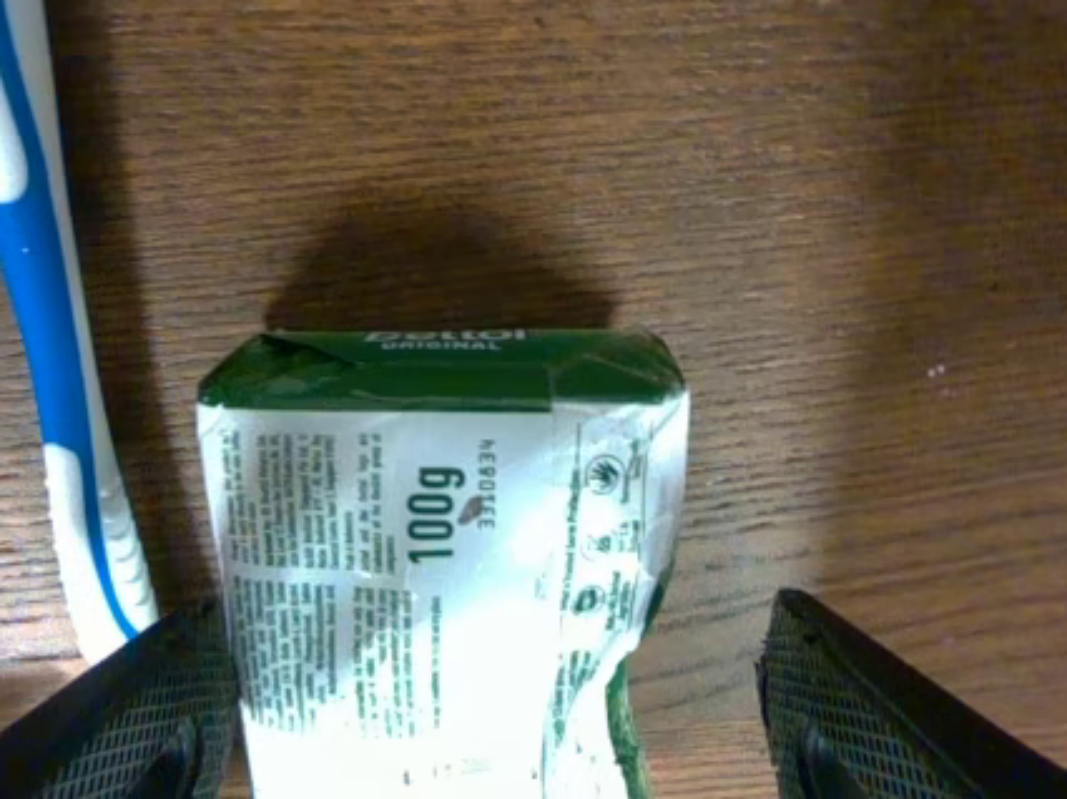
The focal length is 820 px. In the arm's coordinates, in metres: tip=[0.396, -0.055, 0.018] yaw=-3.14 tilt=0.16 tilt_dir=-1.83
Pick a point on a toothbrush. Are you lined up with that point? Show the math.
Toothbrush: at (91, 538)
Spot straight below the gripper: (495, 636)
Error right in the picture ~ -0.053 m
Error up in the picture ~ 0.004 m
Picture right, in the arm's axes = (cos(yaw), sin(yaw)) = (cos(-3.14), sin(-3.14)) = (-1.000, -0.002)
Picture up, in the arm's axes = (-sin(yaw), cos(yaw)) = (0.002, -1.000)
Move = error right * picture right + error up * picture up = -0.053 * (-1.000, -0.002) + 0.004 * (0.002, -1.000) = (0.053, -0.004) m
Goal = tip + move = (0.396, -0.055) + (0.053, -0.004) = (0.449, -0.059) m
Length of the move = sqrt(0.053**2 + (-0.004)**2) = 0.053 m
Lined up (within 0.02 m)? 0.053 >= 0.02, so no
